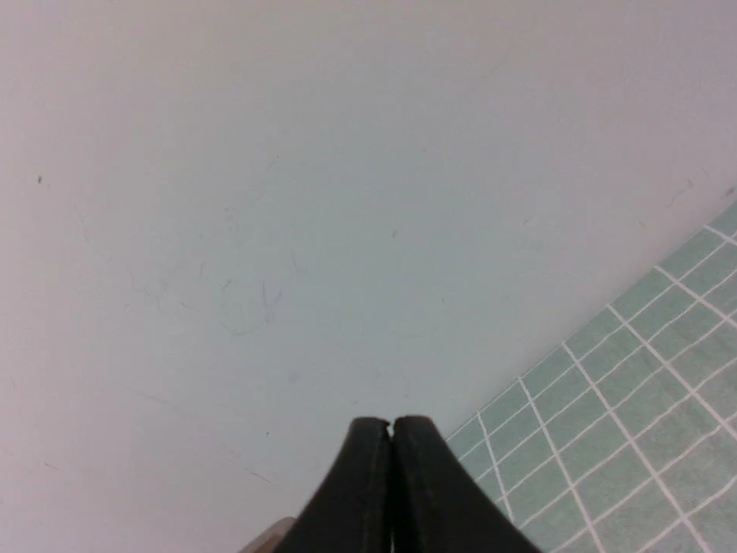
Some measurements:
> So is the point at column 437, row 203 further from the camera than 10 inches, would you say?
Yes.
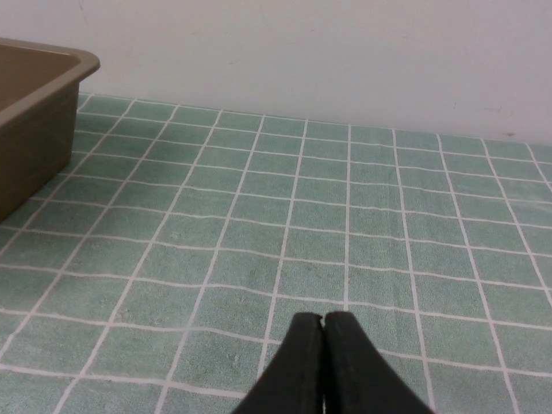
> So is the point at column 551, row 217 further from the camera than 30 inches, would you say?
No.
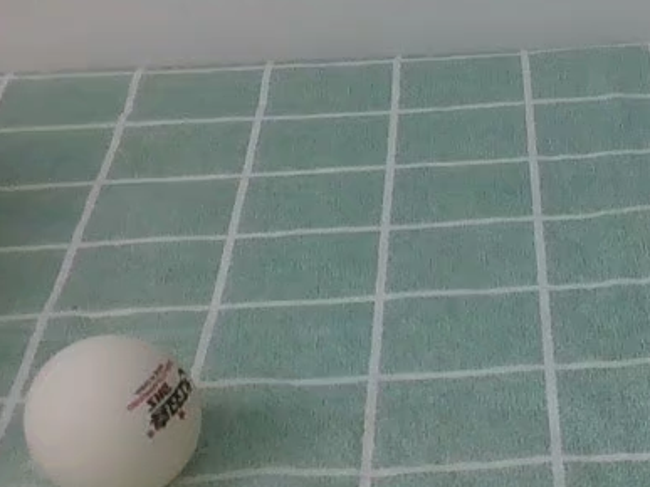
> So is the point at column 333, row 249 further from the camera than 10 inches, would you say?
Yes.
